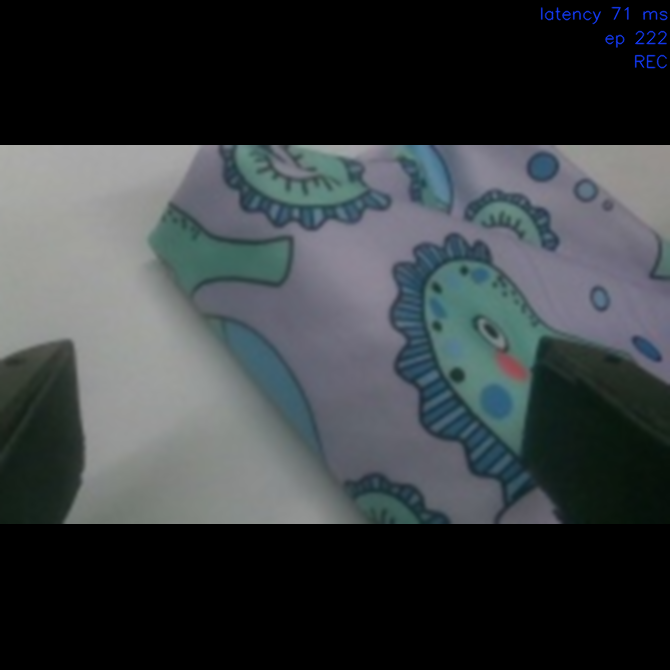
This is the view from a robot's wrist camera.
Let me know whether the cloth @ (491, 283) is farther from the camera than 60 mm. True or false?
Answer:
True.
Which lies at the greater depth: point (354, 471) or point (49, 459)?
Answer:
Point (354, 471).
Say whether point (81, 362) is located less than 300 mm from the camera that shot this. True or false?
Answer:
True.
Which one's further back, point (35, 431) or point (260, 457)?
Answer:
Point (260, 457).
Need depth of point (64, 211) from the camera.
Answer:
153 mm.
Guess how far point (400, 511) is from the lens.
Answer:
127 mm.
